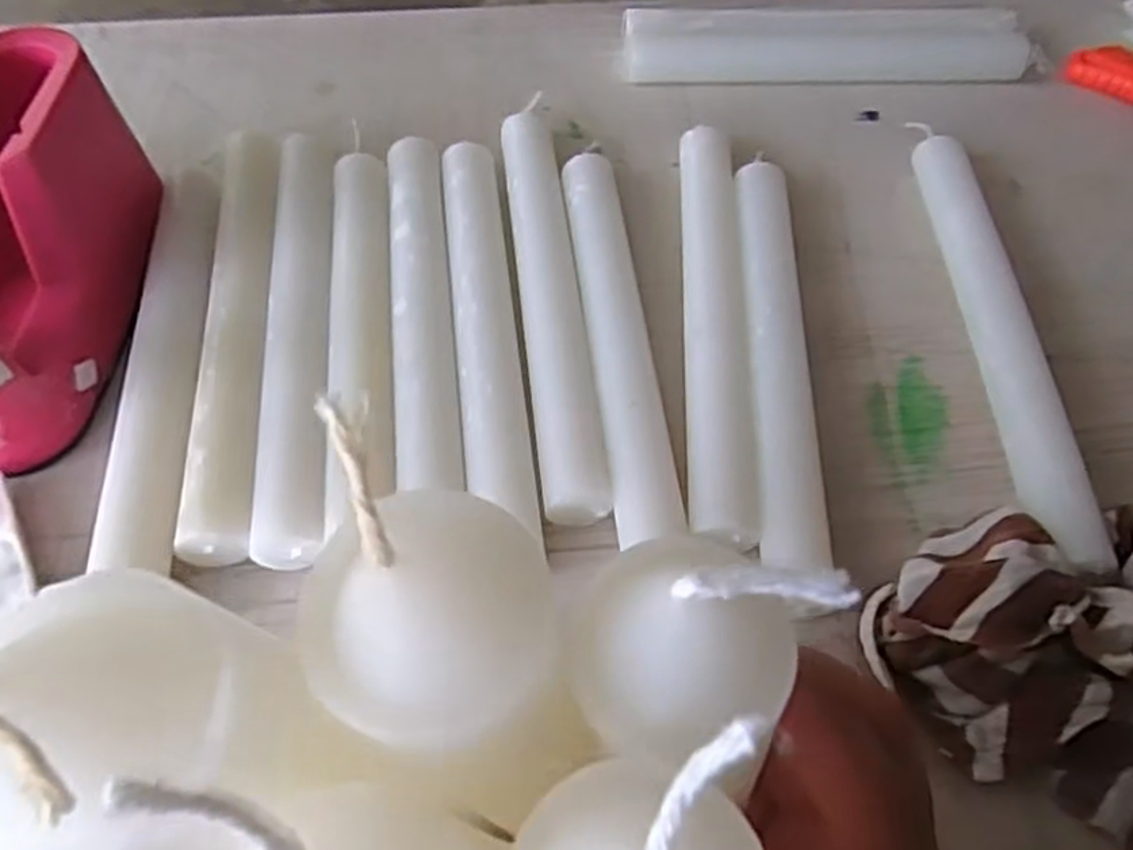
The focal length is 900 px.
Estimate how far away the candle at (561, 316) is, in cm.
46.2
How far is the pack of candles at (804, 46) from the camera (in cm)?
56.6
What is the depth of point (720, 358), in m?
0.439
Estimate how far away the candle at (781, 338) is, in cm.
44.0
